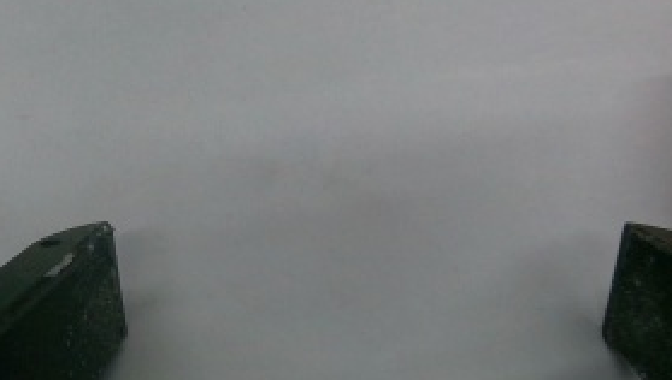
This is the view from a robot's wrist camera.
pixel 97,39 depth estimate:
13.1 centimetres.
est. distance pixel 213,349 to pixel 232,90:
6.1 centimetres.
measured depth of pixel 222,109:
12.2 centimetres.
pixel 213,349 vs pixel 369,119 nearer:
Pixel 213,349.
